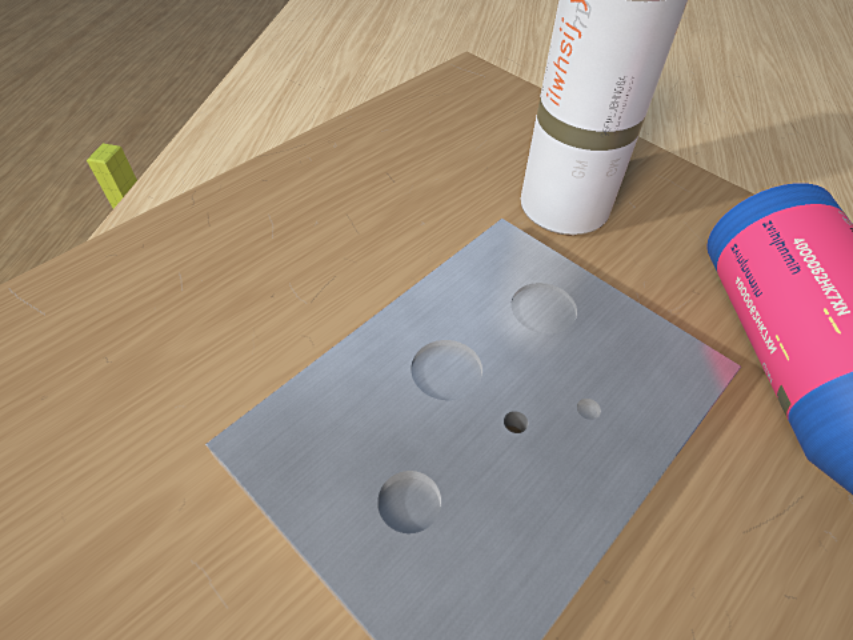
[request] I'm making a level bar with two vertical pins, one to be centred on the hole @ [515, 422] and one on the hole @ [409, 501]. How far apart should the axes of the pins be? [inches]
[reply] 2.2 inches
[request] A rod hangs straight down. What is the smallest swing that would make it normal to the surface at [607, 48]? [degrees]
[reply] 90°
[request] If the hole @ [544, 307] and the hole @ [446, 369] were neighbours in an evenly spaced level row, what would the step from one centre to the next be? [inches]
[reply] 2.4 inches
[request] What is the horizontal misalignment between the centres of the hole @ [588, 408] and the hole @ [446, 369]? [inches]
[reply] 2.5 inches
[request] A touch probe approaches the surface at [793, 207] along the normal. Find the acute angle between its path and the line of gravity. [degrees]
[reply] 18°
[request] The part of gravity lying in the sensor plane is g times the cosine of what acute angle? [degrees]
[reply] 52°
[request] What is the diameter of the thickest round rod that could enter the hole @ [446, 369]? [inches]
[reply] 1.3 inches
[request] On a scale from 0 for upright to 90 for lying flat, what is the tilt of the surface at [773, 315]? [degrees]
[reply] 17°
